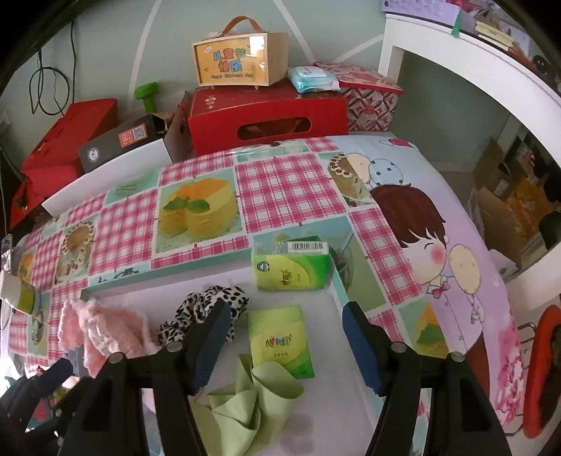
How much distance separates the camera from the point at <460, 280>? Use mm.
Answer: Somewhere near 194 mm.
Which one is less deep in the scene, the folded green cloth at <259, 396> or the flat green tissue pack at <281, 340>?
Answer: I'd say the folded green cloth.
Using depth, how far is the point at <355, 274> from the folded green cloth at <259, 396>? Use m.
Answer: approx 0.150 m
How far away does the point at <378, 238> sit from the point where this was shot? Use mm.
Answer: Its depth is about 237 mm.
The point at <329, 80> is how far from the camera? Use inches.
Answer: Somewhere near 13.8 in.
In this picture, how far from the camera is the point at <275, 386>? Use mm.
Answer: 137 mm from the camera.
